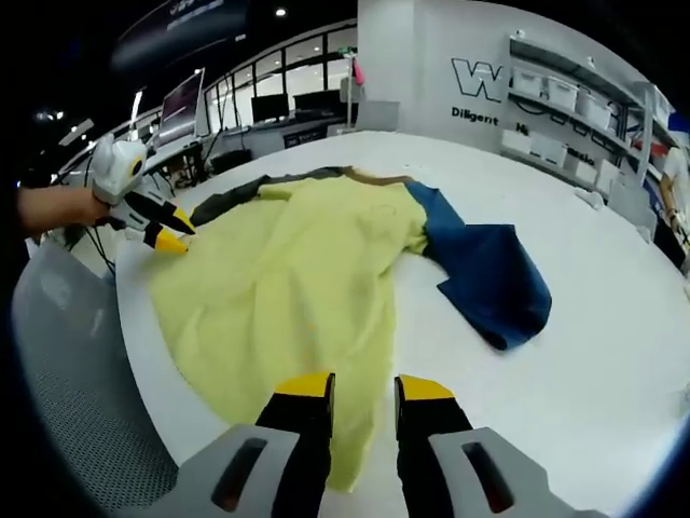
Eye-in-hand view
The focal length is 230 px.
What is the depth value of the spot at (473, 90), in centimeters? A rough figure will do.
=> 162 cm from the camera.
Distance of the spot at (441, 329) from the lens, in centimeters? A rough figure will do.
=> 16 cm, roughly.
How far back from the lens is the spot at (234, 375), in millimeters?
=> About 128 mm.
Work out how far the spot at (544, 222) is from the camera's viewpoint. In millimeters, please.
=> Approximately 301 mm.
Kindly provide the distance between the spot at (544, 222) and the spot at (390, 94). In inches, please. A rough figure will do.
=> Estimated: 98 in.
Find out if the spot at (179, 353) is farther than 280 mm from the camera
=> No
